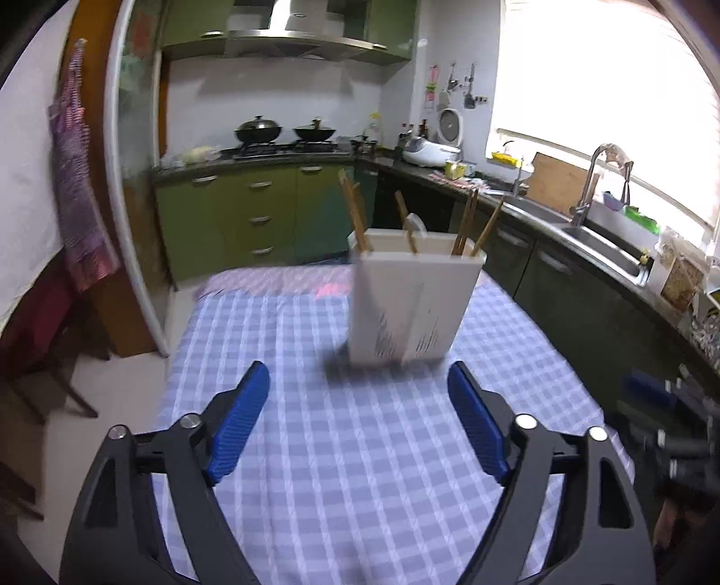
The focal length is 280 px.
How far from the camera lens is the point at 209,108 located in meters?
1.441

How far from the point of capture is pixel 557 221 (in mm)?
931

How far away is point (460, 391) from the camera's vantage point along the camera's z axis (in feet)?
0.313

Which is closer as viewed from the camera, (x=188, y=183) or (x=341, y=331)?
(x=341, y=331)

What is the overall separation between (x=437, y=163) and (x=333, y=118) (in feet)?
3.472

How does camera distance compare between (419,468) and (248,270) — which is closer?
(419,468)

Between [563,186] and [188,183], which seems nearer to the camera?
[563,186]

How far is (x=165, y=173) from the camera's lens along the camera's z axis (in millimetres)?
1196

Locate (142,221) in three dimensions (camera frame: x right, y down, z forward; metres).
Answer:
(-1.071, -0.364, 1.038)

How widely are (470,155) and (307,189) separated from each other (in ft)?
3.474

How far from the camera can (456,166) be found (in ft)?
3.595

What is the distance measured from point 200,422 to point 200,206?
5.470 ft

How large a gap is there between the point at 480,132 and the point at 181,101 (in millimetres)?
2040

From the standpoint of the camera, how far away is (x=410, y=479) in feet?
0.730

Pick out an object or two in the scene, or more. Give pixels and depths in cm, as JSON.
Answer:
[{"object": "pale spoon", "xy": [416, 225], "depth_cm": 31.0}, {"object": "blue checked cloth", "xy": [369, 472], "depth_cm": 22.8}]

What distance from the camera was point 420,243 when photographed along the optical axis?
314 mm

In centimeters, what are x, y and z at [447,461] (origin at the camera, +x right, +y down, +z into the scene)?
(9.4, 17.3, 23.9)

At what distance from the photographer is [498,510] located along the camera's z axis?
4.2cm
